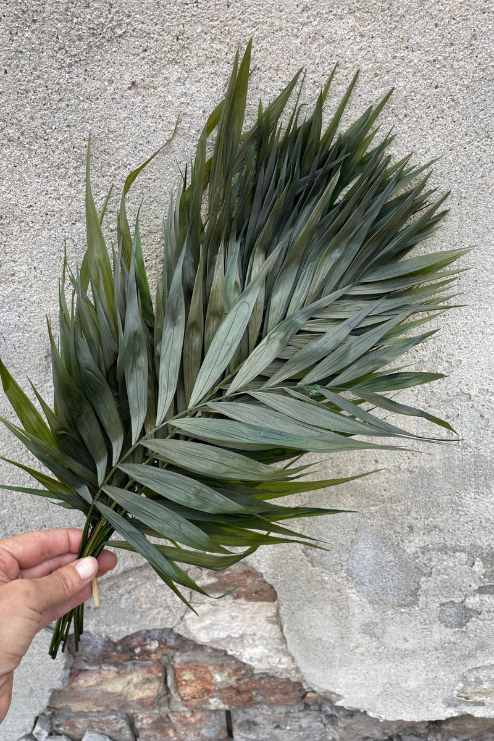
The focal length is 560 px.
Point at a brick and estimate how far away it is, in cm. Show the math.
Location: (229, 682)
Opposite edges: (175, 672), (303, 696)
Size in pixels = √((303 − 175)² + (696 − 672)²) = 130 px
Physical size ≈ 19.0 cm
Depth = focal length × physical size ÷ size in pixels = 560 × 19.0 ÷ 130 = 81.8 cm
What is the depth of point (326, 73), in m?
0.66
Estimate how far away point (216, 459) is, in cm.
50.4
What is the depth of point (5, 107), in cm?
66.3
